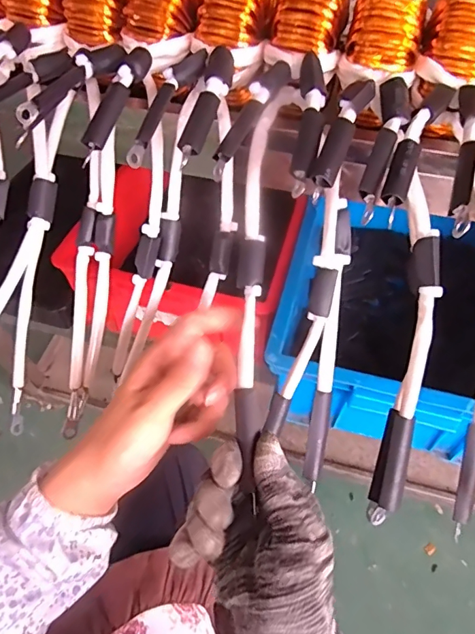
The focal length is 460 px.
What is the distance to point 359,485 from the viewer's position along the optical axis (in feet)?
3.714

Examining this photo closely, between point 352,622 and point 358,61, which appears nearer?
point 358,61

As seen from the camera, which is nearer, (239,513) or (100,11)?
(239,513)

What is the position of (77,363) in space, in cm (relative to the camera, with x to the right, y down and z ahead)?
(-12.7, 3.6, 36.9)

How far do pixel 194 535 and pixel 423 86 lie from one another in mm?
323

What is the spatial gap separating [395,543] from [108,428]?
100.7 centimetres

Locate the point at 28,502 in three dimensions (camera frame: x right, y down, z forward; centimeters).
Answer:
(-12.9, 11.4, 29.2)

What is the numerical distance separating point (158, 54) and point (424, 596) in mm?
1157

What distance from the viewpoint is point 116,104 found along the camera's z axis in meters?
0.293

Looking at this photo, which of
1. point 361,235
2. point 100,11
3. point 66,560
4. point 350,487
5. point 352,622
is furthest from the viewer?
point 350,487

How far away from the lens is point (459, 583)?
1032 millimetres

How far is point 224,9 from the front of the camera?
1.026ft

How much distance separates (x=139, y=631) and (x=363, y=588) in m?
0.753

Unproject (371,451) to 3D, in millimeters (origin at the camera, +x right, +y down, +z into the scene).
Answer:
(295, 293, 1024)

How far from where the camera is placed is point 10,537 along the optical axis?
285mm

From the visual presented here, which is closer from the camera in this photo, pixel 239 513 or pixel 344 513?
pixel 239 513

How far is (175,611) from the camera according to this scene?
0.482 metres

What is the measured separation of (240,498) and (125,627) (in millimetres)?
264

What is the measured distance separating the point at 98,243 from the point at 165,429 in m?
0.155

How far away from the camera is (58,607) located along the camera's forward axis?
0.318 metres

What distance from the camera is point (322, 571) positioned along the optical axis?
0.243 metres

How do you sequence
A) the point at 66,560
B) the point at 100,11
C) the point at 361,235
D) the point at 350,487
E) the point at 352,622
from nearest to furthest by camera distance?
the point at 66,560, the point at 100,11, the point at 361,235, the point at 352,622, the point at 350,487

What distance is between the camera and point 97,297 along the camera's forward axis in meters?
0.367
